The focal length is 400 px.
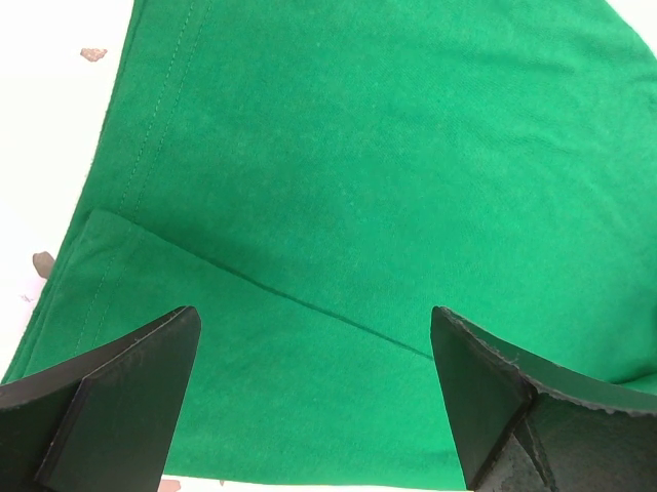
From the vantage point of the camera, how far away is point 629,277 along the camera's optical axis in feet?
1.11

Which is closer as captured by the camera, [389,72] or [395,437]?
[389,72]

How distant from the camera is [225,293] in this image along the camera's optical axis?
0.622 ft

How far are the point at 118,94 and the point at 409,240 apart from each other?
0.16m

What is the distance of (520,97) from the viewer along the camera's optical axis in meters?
0.24

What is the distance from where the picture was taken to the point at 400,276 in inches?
9.18

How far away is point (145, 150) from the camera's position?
15.9cm

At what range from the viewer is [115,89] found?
0.15 metres

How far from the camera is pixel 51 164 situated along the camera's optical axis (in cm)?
14.8

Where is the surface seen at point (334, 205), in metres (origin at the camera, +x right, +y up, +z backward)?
(-0.001, 0.022, -0.203)

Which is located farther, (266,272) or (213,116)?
(266,272)

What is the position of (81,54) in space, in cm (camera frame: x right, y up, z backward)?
(-9.2, 7.1, -14.3)

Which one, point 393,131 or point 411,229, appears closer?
point 393,131

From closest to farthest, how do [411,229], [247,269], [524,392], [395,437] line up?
[524,392]
[247,269]
[411,229]
[395,437]

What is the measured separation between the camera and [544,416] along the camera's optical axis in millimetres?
71

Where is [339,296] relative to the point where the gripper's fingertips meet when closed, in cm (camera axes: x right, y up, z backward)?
(1.0, -0.2, -7.1)

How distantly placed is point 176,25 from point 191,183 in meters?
0.06

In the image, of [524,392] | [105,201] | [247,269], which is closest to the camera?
[524,392]

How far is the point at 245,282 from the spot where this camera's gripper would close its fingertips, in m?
0.06

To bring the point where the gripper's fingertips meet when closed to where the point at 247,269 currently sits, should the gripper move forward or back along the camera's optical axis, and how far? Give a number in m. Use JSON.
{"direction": "forward", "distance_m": 0.045}

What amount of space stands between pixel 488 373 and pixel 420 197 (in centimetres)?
14.3

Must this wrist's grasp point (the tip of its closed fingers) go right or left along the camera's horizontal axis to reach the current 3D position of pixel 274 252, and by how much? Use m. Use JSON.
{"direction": "left", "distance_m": 0.021}

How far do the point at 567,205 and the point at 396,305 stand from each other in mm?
149

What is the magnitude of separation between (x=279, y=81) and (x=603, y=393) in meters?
0.16

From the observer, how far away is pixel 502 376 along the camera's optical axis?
87mm

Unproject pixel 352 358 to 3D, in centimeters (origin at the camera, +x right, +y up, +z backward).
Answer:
(1.0, -6.3, -23.2)

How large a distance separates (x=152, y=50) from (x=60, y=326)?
0.379 feet
